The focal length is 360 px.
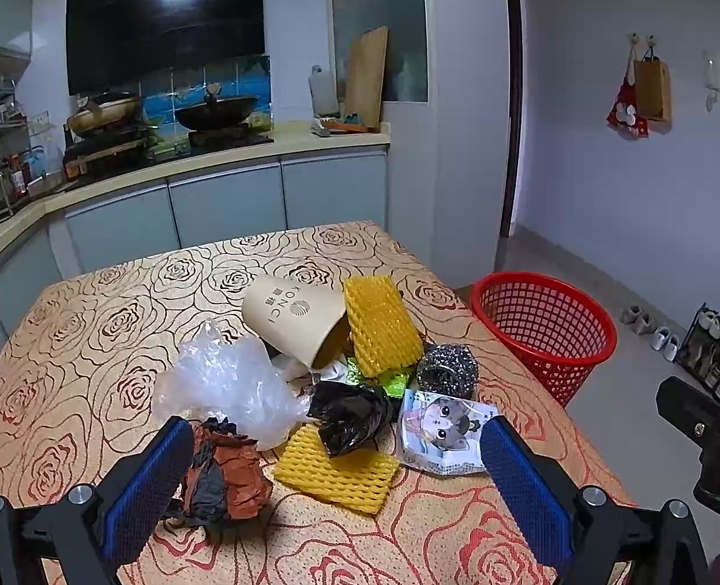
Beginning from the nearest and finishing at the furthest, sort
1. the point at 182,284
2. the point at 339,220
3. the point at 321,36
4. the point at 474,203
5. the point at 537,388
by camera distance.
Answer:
the point at 537,388 < the point at 182,284 < the point at 474,203 < the point at 339,220 < the point at 321,36

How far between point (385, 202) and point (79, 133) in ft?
3.86

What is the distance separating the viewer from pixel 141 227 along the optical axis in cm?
95.5

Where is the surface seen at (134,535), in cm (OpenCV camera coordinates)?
(-5.2, 5.5, 5.5)

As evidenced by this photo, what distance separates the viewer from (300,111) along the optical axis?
1516 millimetres

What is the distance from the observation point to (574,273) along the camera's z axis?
1.98 m

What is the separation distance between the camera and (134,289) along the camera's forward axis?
0.46 m

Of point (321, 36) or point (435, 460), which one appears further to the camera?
point (321, 36)

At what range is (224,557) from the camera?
163mm

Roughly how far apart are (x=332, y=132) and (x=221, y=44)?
2.139ft

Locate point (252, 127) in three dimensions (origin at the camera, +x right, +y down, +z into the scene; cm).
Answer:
(-46.9, -75.6, 143.5)

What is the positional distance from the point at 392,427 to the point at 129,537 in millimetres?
228

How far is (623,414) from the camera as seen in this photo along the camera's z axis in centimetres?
103.2

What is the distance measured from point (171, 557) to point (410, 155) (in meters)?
1.16

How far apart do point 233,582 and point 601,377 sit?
5.027 ft

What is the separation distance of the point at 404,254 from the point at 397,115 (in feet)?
2.56

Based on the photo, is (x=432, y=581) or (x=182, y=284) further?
(x=182, y=284)

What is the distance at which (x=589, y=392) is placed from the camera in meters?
1.15

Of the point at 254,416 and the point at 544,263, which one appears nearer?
the point at 254,416

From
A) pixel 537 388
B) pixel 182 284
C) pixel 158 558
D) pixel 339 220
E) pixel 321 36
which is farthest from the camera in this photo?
pixel 321 36

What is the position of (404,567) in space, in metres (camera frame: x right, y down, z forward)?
(0.030, 0.162, 0.164)

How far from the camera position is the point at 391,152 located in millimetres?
1183

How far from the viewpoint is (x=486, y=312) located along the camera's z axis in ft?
1.64
